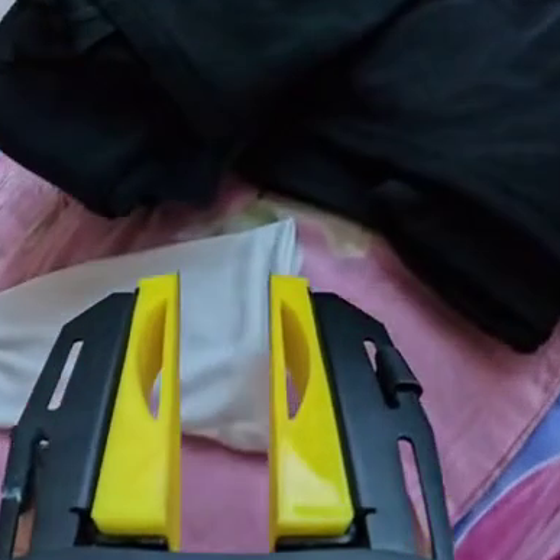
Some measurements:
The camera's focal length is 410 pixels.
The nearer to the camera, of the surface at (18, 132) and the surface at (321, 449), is the surface at (321, 449).
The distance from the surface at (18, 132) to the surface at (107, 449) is 18.5 centimeters.
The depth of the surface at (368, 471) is 6.7 centimeters.
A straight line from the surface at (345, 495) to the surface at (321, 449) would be 1.0 centimeters long.
